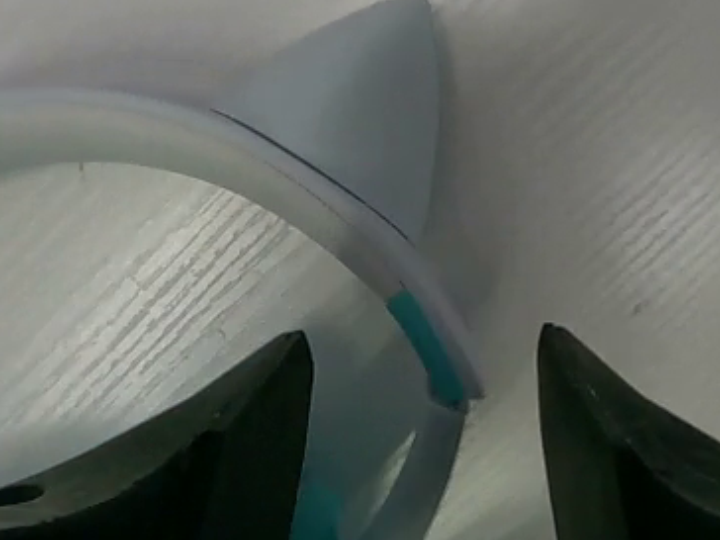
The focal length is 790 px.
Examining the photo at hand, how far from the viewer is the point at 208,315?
0.190m

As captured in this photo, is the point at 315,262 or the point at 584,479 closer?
the point at 584,479

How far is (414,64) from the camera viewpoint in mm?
167

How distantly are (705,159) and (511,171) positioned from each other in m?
0.045

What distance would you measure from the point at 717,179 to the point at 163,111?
12.4 cm

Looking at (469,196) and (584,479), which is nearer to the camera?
(584,479)

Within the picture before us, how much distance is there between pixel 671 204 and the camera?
177 millimetres

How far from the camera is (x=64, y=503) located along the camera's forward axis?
7.6cm

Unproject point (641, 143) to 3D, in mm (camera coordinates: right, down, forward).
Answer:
(65, -29, 174)

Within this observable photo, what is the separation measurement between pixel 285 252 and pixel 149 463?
3.94 inches

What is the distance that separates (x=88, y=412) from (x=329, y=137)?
93mm

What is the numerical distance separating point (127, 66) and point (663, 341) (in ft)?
0.461

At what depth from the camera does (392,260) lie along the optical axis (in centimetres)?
16.6

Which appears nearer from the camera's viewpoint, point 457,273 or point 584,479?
point 584,479

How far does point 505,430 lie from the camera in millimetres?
194

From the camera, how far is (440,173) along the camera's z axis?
0.180 meters

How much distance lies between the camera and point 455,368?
17.4cm

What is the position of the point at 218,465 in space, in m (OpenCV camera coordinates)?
(-0.016, 0.022, 0.091)

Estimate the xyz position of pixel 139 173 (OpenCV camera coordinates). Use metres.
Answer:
(-0.050, -0.022, 0.186)

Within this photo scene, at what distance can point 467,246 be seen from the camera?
0.183m

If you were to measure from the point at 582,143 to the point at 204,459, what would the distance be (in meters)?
0.119
